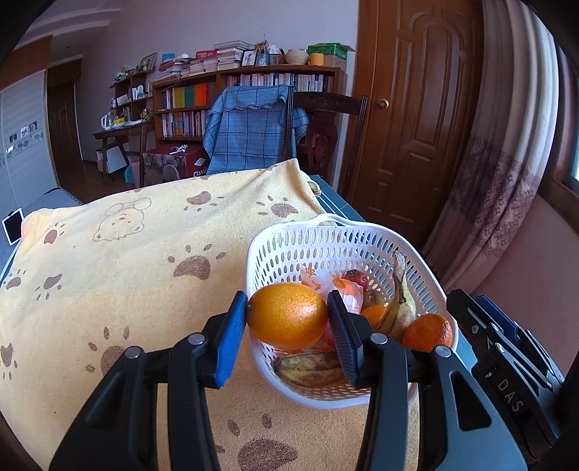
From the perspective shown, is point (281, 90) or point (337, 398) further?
point (281, 90)

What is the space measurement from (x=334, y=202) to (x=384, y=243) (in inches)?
8.13

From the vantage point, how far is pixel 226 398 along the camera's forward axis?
0.468 ft

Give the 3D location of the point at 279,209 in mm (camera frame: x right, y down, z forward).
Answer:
(-12, -45, 345)

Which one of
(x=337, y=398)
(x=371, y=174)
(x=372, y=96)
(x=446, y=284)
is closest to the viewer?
(x=337, y=398)

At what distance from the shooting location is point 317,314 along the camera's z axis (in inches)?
4.24

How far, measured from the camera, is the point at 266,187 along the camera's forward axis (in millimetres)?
384

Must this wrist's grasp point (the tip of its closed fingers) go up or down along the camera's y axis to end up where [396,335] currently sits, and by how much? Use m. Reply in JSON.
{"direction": "down", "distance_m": 0.038}

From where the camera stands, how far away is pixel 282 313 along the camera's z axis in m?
0.103

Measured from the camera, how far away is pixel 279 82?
1124mm

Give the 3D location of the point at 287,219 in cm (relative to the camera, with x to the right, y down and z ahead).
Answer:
(-0.1, -3.0, 33.3)

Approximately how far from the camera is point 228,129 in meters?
1.178

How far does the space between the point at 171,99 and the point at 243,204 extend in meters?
1.874

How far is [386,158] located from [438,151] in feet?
1.195

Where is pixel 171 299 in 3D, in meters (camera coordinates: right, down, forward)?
(-0.122, 0.063, 0.207)

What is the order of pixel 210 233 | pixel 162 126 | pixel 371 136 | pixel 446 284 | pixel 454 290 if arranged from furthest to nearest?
pixel 162 126
pixel 371 136
pixel 446 284
pixel 210 233
pixel 454 290

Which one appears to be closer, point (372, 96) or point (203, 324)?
point (203, 324)

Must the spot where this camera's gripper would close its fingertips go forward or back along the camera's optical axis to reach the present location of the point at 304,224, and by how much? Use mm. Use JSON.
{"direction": "forward", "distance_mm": 82}

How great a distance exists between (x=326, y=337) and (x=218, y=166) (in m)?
1.345

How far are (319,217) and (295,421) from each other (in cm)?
19.0

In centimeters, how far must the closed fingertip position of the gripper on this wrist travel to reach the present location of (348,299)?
7.2

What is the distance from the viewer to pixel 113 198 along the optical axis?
0.333m

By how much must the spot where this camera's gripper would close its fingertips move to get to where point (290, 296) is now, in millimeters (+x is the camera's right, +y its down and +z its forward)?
(2, -6, -22)

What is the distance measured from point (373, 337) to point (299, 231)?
0.485ft

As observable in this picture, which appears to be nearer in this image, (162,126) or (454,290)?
(454,290)

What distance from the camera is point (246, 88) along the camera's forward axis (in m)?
1.043

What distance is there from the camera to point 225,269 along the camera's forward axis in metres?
0.246
